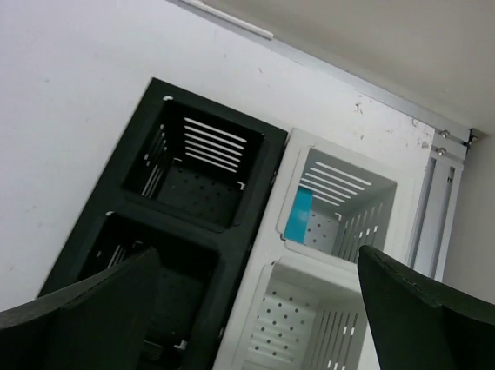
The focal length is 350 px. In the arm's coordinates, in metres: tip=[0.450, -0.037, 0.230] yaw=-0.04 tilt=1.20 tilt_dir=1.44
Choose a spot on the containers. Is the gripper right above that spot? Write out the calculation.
Containers: at (177, 215)
Where the gripper would land: (236, 277)
Offset right in the picture ≈ -0.040 m
Offset up in the picture ≈ 0.038 m
Picture right, in the arm's axes = (cos(yaw), sin(yaw)) = (cos(-0.04), sin(-0.04)) = (0.999, -0.040)
Picture up, in the arm's axes = (-sin(yaw), cos(yaw)) = (0.040, 0.999)
Move = offset right * picture right + offset up * picture up = -0.040 * (0.999, -0.040) + 0.038 * (0.040, 0.999) = (-0.038, 0.040) m
Target = tip + move = (0.450, -0.037) + (-0.038, 0.040) = (0.412, 0.003) m
Length of the move = sqrt((-0.038)^2 + 0.040^2) = 0.055 m
Lined up (within 0.02 m)? 0.055 >= 0.02, so no
